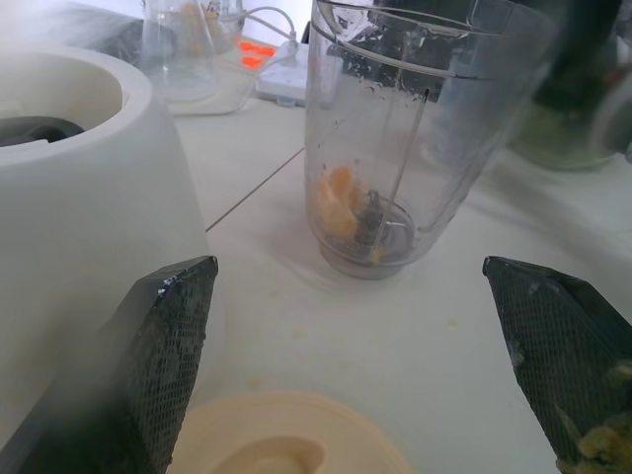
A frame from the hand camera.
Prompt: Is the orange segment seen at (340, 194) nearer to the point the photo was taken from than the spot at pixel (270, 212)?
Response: yes

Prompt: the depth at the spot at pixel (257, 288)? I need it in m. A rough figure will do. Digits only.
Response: 0.28

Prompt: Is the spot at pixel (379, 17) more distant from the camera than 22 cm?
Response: no

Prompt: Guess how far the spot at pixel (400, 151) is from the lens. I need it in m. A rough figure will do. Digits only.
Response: 0.20

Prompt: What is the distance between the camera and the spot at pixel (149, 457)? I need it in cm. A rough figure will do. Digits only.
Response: 6

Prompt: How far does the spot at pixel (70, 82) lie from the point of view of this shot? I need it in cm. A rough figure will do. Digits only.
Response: 16

